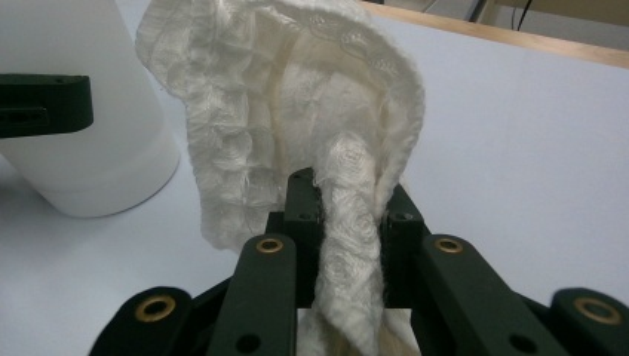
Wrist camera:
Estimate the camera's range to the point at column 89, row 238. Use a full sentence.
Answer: The depth of the point at column 89, row 238 is 7.1 inches.
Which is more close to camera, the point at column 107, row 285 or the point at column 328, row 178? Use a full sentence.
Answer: Looking at the point at column 107, row 285 and the point at column 328, row 178, what sits nearer the lens is the point at column 328, row 178.
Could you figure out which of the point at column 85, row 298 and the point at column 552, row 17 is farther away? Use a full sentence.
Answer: Of the two, the point at column 85, row 298 and the point at column 552, row 17, the farther is the point at column 552, row 17.
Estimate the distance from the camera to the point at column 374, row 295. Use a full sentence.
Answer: From the viewpoint of this photo, the point at column 374, row 295 is 3.0 inches away.
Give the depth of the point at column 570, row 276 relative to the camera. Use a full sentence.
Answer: From the lens, the point at column 570, row 276 is about 6.3 inches away.
